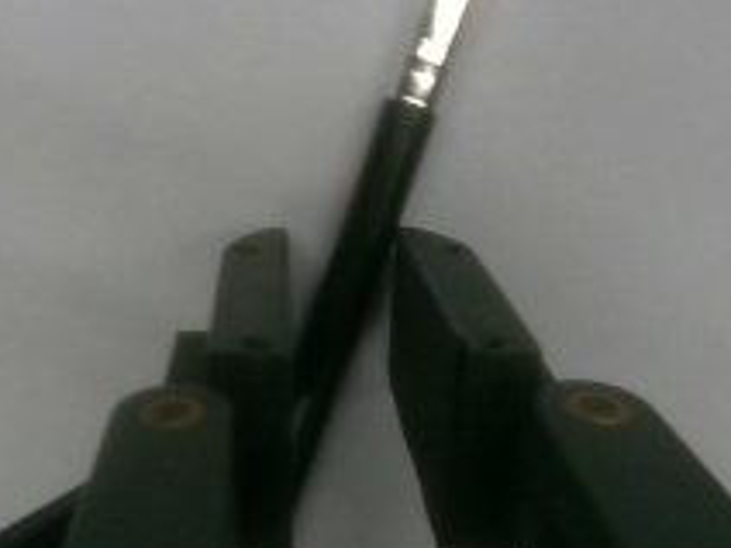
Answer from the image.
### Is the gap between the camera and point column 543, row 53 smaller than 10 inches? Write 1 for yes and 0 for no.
1

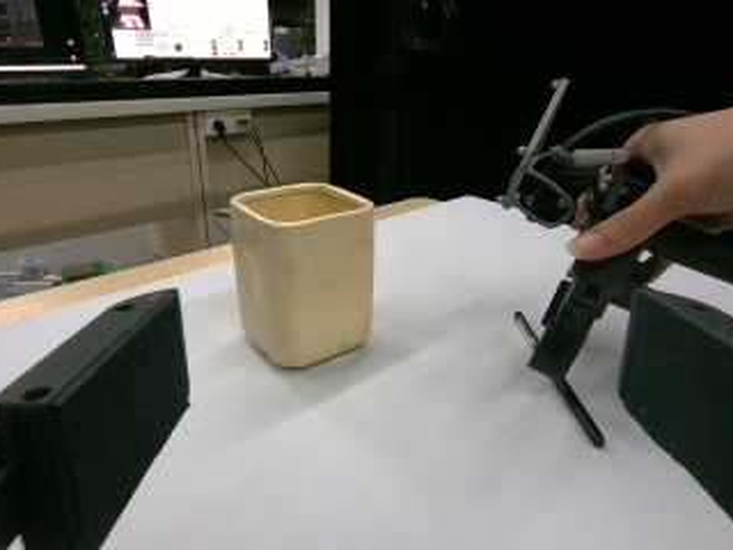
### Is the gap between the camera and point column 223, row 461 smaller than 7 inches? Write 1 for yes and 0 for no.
0

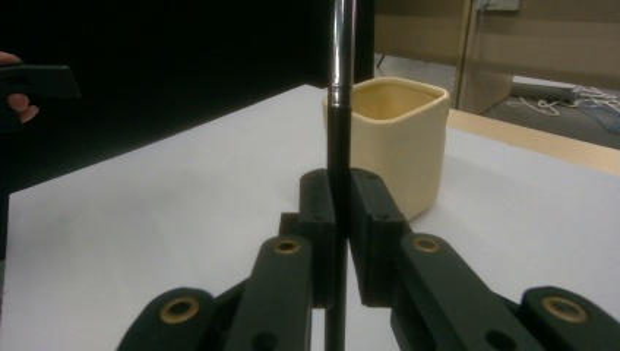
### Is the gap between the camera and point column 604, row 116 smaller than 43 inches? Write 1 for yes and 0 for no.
0

